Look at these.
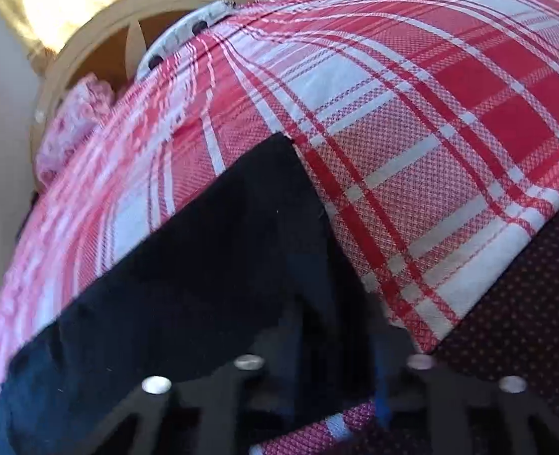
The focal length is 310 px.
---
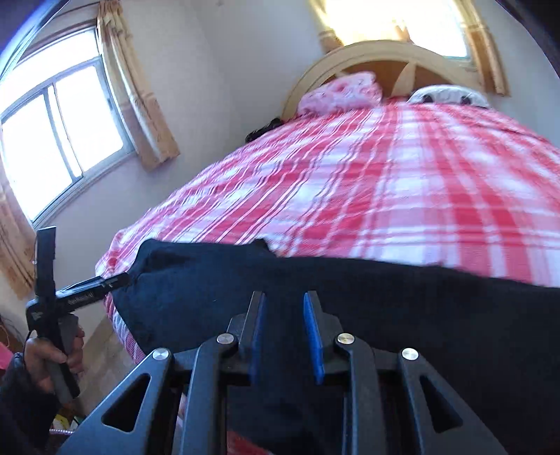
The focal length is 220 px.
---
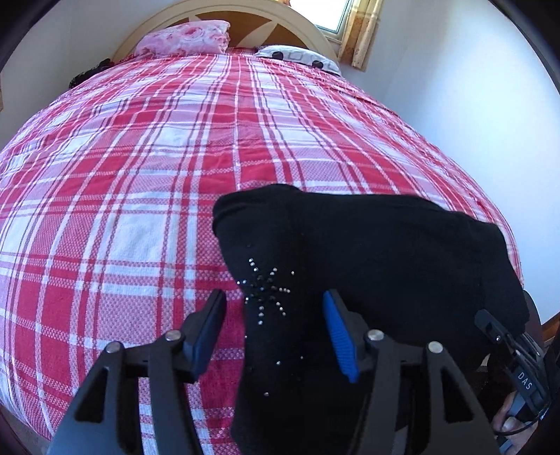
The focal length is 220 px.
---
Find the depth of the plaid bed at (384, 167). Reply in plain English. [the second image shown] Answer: By my estimate, the plaid bed at (384, 167) is 325 millimeters from the camera.
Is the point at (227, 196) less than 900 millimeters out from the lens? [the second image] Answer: yes
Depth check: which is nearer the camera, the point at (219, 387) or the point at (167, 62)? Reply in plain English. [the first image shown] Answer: The point at (219, 387) and the point at (167, 62) differ in depth, and the closer of them is the point at (219, 387).
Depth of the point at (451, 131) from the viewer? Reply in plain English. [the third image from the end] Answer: Looking through the camera, the point at (451, 131) is about 128 millimeters away.
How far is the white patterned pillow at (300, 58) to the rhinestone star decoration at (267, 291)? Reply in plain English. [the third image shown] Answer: distance from the white patterned pillow at (300, 58) to the rhinestone star decoration at (267, 291) is roughly 1503 millimeters
